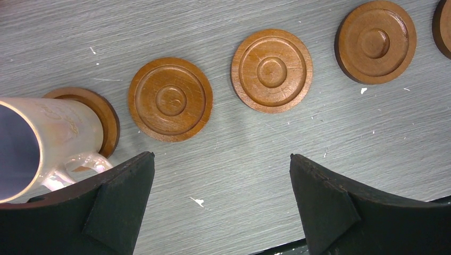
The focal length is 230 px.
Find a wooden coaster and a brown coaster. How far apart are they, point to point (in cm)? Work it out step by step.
Wooden coaster: at (376, 34), depth ≈ 30.8 cm
Brown coaster: at (271, 64), depth ≈ 30.4 cm
Gap in the image plane ≈ 15.1 cm
Depth gap = 30.8 - 30.4 = 0.4 cm
Straight-line distance = √(gap in the image plane² + depth gap²) = √(15.1² + 0.4²) = 15.1 cm
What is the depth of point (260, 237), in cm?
33.6
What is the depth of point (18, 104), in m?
0.183
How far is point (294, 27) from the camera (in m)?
0.307
